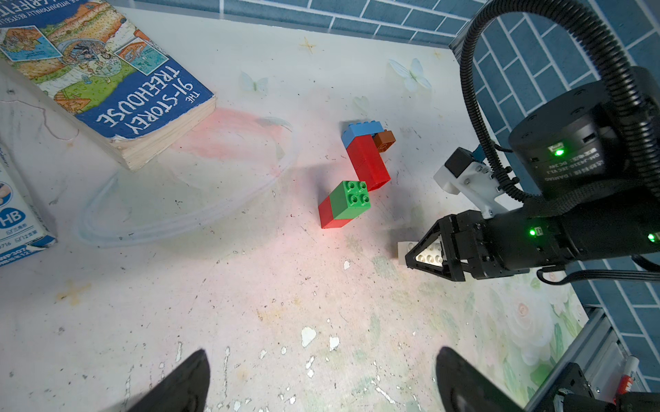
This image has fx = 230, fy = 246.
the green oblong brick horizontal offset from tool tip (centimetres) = right 3.0
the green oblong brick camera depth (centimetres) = 26.4
